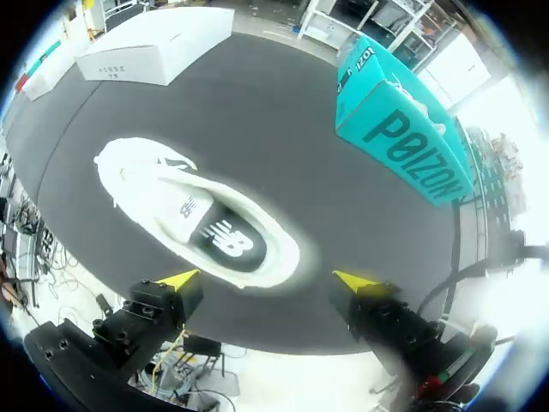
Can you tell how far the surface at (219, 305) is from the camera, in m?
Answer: 0.213 m
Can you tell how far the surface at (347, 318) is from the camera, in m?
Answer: 0.076 m
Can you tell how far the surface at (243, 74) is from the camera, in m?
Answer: 0.305 m
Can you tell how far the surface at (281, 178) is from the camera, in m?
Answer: 0.270 m
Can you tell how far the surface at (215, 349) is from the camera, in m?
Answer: 0.696 m
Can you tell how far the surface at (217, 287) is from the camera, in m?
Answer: 0.218 m
